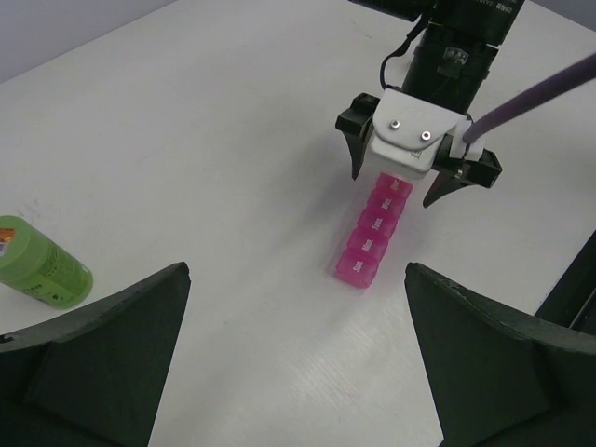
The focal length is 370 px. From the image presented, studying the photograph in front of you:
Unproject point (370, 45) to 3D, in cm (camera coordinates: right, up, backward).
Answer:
(10.9, 28.7, -56.7)

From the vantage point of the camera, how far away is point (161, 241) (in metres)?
0.400

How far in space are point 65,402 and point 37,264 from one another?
0.280 m

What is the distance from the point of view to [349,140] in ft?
1.064

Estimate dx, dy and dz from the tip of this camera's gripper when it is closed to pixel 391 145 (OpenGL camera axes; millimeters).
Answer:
(58, 68, -75)

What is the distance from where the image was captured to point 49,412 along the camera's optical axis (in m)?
0.069

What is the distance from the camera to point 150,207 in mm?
421

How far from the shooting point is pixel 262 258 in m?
0.394

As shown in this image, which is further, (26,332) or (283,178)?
(283,178)

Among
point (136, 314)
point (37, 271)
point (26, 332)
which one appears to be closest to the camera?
point (26, 332)

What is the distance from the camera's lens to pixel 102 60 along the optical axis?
53.5 cm

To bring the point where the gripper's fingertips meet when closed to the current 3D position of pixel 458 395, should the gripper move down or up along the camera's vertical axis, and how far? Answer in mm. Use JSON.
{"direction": "down", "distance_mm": 29}

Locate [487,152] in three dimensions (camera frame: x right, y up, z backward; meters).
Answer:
(0.147, 0.060, -0.284)

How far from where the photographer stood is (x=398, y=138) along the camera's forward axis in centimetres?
22.2

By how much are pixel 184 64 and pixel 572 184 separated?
550 millimetres

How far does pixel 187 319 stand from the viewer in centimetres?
36.2

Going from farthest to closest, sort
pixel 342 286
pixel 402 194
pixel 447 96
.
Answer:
pixel 402 194 > pixel 342 286 > pixel 447 96

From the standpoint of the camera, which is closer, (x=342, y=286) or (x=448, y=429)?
(x=448, y=429)

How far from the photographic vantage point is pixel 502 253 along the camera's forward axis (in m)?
0.404

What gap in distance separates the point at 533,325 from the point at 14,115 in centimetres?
61.5

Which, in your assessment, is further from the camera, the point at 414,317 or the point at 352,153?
the point at 352,153

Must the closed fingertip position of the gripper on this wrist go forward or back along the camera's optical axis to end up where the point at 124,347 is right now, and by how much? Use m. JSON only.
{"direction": "back", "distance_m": 0.053}

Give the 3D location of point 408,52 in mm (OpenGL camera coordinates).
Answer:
(167, 272, -560)

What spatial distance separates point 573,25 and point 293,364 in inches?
27.67

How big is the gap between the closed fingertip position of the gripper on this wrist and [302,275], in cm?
23.9

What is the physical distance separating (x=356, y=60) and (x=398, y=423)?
48.2 centimetres

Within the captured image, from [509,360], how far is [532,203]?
43.4cm
